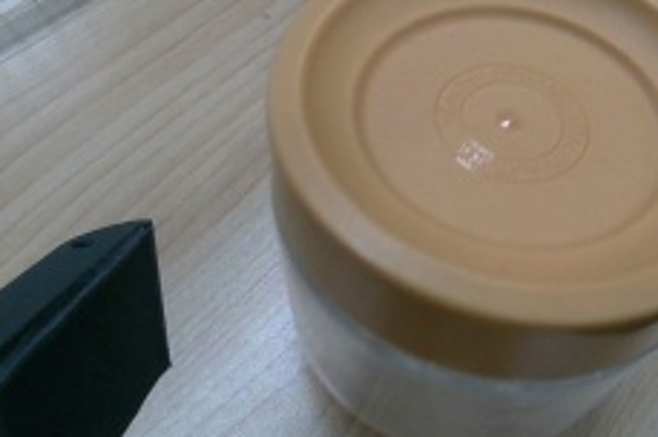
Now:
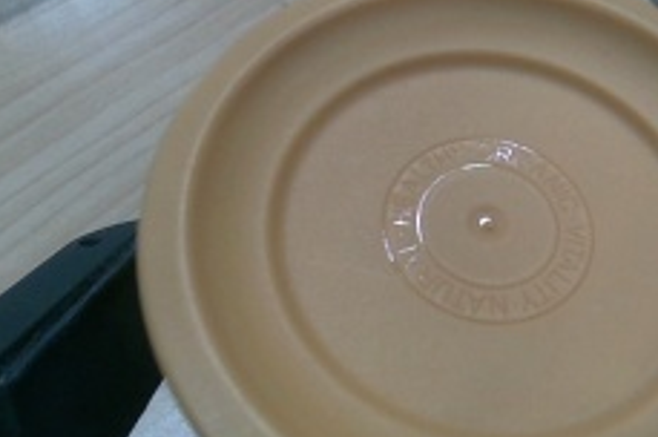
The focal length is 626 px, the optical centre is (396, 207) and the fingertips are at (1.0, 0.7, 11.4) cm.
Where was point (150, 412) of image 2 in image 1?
[202, 368]
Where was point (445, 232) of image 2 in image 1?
[482, 129]
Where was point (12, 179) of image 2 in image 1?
[42, 185]
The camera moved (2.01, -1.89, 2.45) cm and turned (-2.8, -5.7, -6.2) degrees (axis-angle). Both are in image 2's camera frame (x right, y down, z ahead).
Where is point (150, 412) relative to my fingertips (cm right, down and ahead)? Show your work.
Match in image 1: (202, 368)
Lens distortion: small
Without the rotation = (202, 368) rotated by (2.8, 5.7, 6.2) degrees = (256, 314)
Shift in x = 256 − 150 = 106 px
Pixels from centre = 256 − 396 = -140 px
Depth = (focal length × move right − pixels from centre × move ahead) / shift = (626 × 2.01 − (-140) × 2.45) / 106 = (1258.26 − (-343)) / 106 = 1601.26 / 106 = 15.1 cm
Right of the camera = (x − centre x) × depth / focal length = (150 − 396) × 15.1 / 626 = -5.9 cm
Down from the camera = (y − centre y) × depth / focal length = (412 − 207) × 15.1 / 626 = 4.9 cm
From the fingertips = (right, down, depth) − fingertips = (-5.9, 4.9, 15.1) − (1.0, 0.7, 11.4) = (-6.9, 4.2, 3.7) cm
Between the fingers? no
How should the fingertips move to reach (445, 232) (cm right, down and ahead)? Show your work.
Match in image 1: (482, 129)
Lens distortion: small
Without the rotation = (482, 129) rotated by (2.8, 5.7, 6.2) degrees = (557, 109)
Shift in y = 109 − 232 = -123 px
Pixels from centre = 109 − 207 = -98 px
Depth = (focal length × move down − pixels from centre × move ahead) / shift = (626 × (-1.89) − (-98) × 2.45) / (-123) = (-1183.14 − (-240.1)) / (-123) = -943.04 / (-123) = 7.7 cm
Right of the camera = (x − centre x) × depth / focal length = (445 − 396) × 7.7 / 626 = 0.6 cm
Down from the camera = (y − centre y) × depth / focal length = (232 − 207) × 7.7 / 626 = 0.3 cm
From the fingertips = (right, down, depth) − fingertips = (0.6, 0.3, 7.7) − (1.0, 0.7, 11.4) = (-0.4, -0.4, -3.7) cm
Between the fingers? maybe
